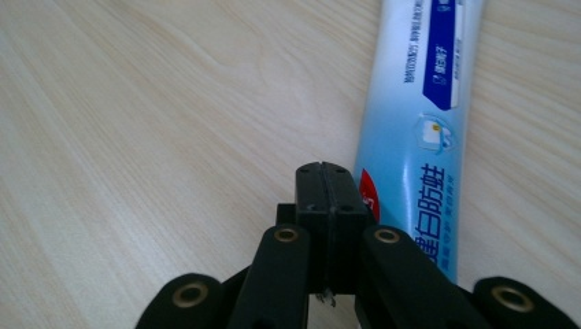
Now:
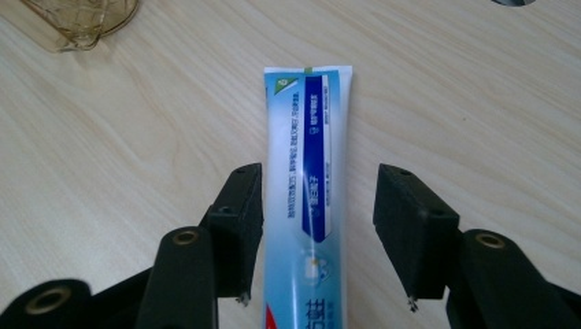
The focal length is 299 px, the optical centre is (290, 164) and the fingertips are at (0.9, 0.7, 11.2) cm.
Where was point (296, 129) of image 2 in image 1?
[420, 7]
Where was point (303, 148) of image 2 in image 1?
[429, 23]
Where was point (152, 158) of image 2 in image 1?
[234, 62]
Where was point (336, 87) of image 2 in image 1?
out of view
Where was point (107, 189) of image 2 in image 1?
[185, 94]
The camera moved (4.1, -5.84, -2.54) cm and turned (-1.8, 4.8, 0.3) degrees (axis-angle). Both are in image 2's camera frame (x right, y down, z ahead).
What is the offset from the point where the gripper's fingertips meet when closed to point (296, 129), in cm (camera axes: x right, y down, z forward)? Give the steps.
Match in image 1: (420, 7)
Lens distortion: small
Corrected for the turn = (420, 7) rotated by (1.8, -4.8, -0.3) degrees = (392, 0)
Disparity in y = 0 − 129 = -129 px
Pixels from centre = 0 − 164 = -164 px
Depth = (focal length × move down − pixels from centre × move ahead) / disparity = (299 × (-5.84) − (-164) × (-2.54)) / (-129) = (-1746.16 − 416.56) / (-129) = -2162.72 / (-129) = 16.8 cm
Right of the camera = (x − centre x) × depth / focal length = (296 − 290) × 16.8 / 299 = 0.3 cm
Down from the camera = (y − centre y) × depth / focal length = (129 − 164) × 16.8 / 299 = -2.0 cm
Offset = (right, down, depth) − fingertips = (0.3, -2.0, 16.8) − (0.9, 0.7, 11.2) = (-0.6, -2.7, 5.6) cm
Between the fingers? no
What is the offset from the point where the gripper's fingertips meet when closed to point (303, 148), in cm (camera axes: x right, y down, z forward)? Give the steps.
Match in image 1: (429, 23)
Lens distortion: small
Corrected for the turn = (429, 23) rotated by (1.8, -4.8, -0.3) degrees = (401, 16)
Disparity in y = 16 − 148 = -132 px
Pixels from centre = 16 − 164 = -148 px
Depth = (focal length × move down − pixels from centre × move ahead) / disparity = (299 × (-5.84) − (-148) × (-2.54)) / (-132) = (-1746.16 − 375.92) / (-132) = -2122.08 / (-132) = 16.1 cm
Right of the camera = (x − centre x) × depth / focal length = (303 − 290) × 16.1 / 299 = 0.7 cm
Down from the camera = (y − centre y) × depth / focal length = (148 − 164) × 16.1 / 299 = -0.9 cm
Offset = (right, down, depth) − fingertips = (0.7, -0.9, 16.1) − (0.9, 0.7, 11.2) = (-0.2, -1.6, 4.9) cm
Between the fingers? no
